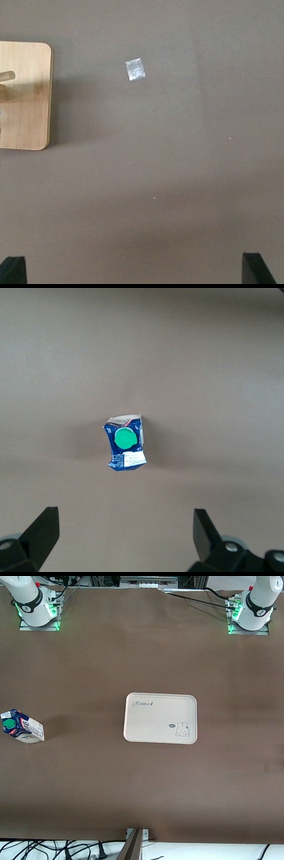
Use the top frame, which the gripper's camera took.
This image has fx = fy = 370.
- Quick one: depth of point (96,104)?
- The depth of point (96,104) is 0.550 metres.
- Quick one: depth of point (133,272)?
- The depth of point (133,272) is 0.563 metres.
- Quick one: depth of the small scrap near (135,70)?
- The depth of the small scrap near (135,70) is 0.542 metres.
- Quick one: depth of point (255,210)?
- The depth of point (255,210) is 0.544 metres.
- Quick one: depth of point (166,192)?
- The depth of point (166,192) is 0.552 metres.
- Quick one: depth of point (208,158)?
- The depth of point (208,158) is 0.544 metres.
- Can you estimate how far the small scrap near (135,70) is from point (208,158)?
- Straight-line distance, point (208,158) to the small scrap near (135,70): 0.170 metres.
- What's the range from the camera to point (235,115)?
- Measured from the camera, point (235,115) is 0.536 metres away.
